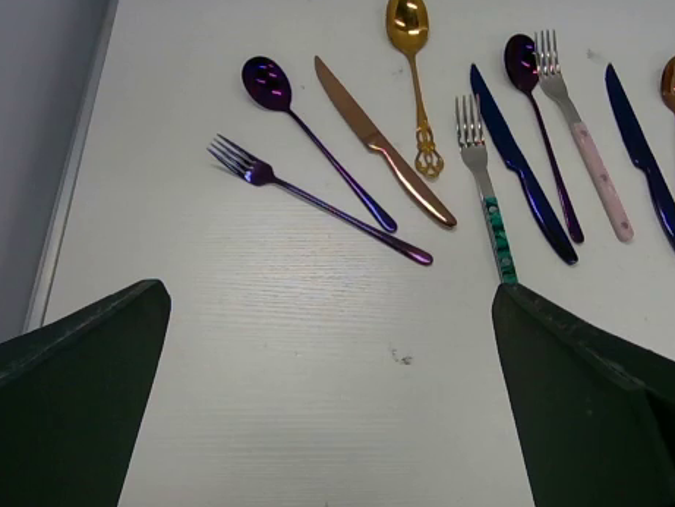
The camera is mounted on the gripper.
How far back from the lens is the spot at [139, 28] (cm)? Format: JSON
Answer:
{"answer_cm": 56.0}
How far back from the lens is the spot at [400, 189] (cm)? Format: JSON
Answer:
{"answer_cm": 49.6}
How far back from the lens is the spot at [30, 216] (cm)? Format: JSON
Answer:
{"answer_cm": 49.7}
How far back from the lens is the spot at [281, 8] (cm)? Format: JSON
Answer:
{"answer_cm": 56.8}
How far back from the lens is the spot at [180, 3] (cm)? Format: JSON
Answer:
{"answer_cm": 57.1}
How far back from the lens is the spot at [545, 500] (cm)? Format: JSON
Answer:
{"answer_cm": 11.3}
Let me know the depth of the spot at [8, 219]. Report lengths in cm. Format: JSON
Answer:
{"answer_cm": 46.8}
